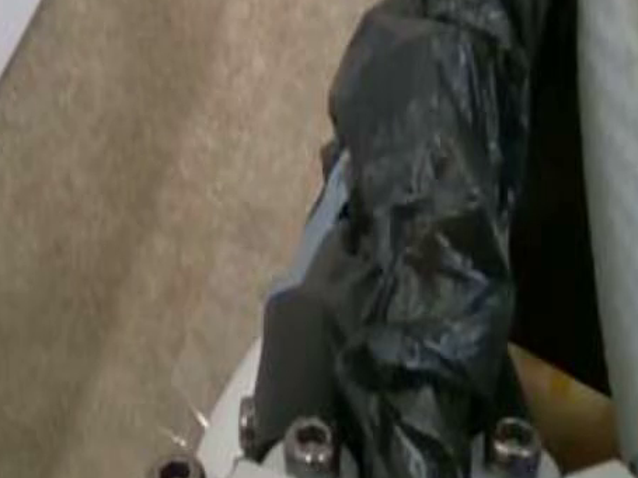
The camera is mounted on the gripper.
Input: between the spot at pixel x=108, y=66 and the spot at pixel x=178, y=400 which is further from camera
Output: The spot at pixel x=108, y=66
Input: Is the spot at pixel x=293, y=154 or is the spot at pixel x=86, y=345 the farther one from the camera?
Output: The spot at pixel x=293, y=154
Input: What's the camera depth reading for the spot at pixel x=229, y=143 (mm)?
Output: Approximately 565 millimetres
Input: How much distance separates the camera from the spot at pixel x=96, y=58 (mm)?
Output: Approximately 560 millimetres
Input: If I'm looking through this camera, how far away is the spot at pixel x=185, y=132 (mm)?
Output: Approximately 557 millimetres
